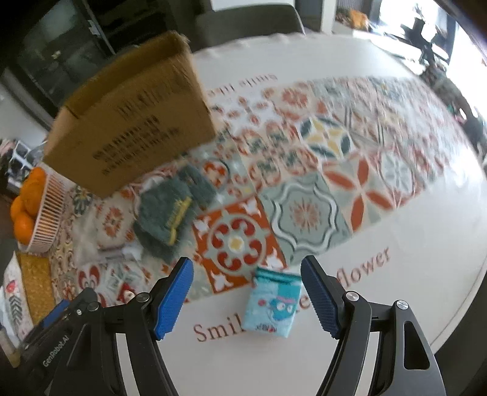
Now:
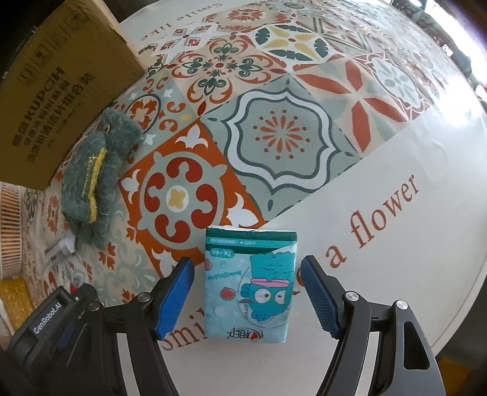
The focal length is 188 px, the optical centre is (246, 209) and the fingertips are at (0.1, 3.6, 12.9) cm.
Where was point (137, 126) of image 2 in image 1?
[213, 187]
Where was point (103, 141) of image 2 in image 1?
[188, 191]
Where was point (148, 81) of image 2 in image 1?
[218, 146]
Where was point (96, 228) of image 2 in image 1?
[171, 249]
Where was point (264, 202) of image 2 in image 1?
[288, 256]
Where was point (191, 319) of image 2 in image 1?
[227, 320]
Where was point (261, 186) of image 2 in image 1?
[288, 246]
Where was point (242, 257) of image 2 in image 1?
[274, 284]
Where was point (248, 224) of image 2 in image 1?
[277, 266]
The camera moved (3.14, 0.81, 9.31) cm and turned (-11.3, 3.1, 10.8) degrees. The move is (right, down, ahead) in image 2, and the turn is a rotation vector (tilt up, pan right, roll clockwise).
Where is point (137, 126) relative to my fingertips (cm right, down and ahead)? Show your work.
Same point in image 1: (213, 187)
Lens distortion: too large to triangulate
Depth ≈ 12.7 cm
Right of the camera ≈ -9.2 cm
Down from the camera ≈ -7.0 cm
From the fingertips = (right, down, depth) − fingertips = (-9.2, -7.0, 12.7) − (0.1, 3.6, 12.9) = (-9.3, -10.6, -0.2) cm
Between the fingers? no
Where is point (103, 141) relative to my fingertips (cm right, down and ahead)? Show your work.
Same point in image 1: (188, 191)
Lens distortion: too large to triangulate
Depth ≈ 11.4 cm
Right of the camera ≈ -11.8 cm
Down from the camera ≈ -5.6 cm
From the fingertips = (right, down, depth) − fingertips = (-11.8, -5.6, 11.4) − (0.1, 3.6, 12.9) = (-11.9, -9.2, -1.5) cm
Between the fingers? no
